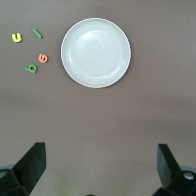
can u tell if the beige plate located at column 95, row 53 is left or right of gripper left
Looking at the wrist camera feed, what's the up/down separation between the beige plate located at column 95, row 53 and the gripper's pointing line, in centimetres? up by 8.7
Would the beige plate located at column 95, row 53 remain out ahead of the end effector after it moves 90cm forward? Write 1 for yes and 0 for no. 0
